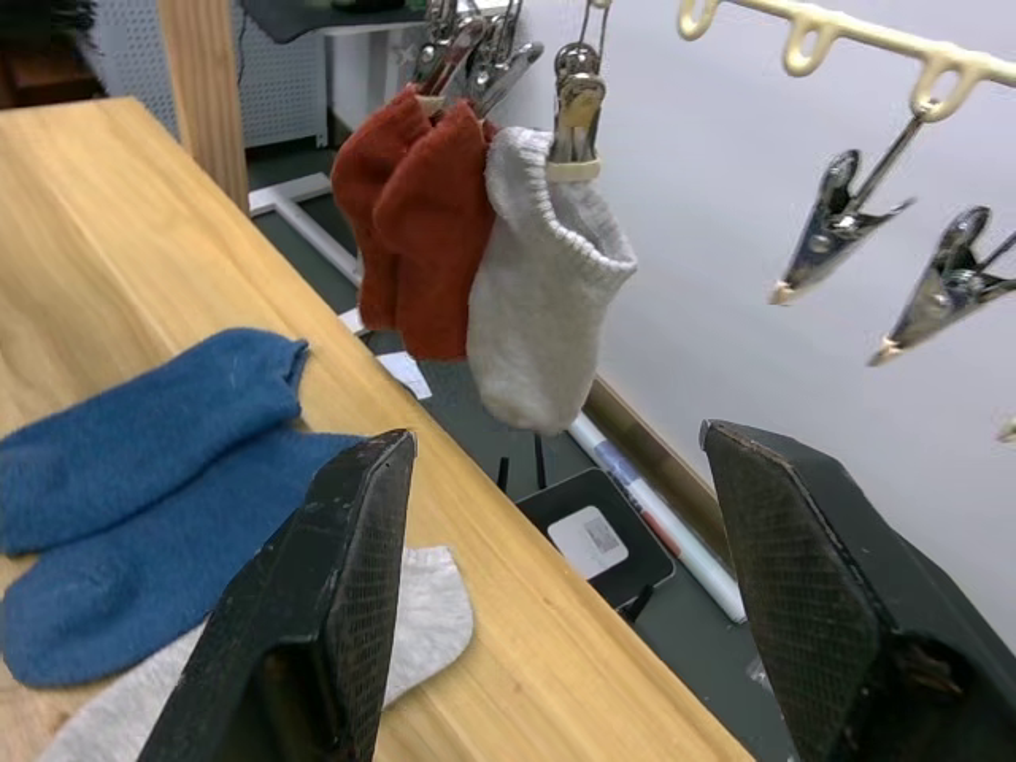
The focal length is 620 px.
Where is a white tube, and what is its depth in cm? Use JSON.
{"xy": [696, 556], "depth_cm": 111.5}
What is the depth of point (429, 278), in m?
0.35
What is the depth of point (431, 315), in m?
0.37
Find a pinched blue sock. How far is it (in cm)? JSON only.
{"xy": [97, 461], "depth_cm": 33.1}
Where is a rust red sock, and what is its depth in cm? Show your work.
Position in the image: (432, 213)
Edges: (376, 229), (489, 231)
Apparent size = √((489 - 376)² + (231 - 229)²) = 113 px
Physical size ≈ 5.9 cm
Depth = focal length · physical size / apparent size = 620 · 5.9 / 113 = 32.4 cm
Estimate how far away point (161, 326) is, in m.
0.42
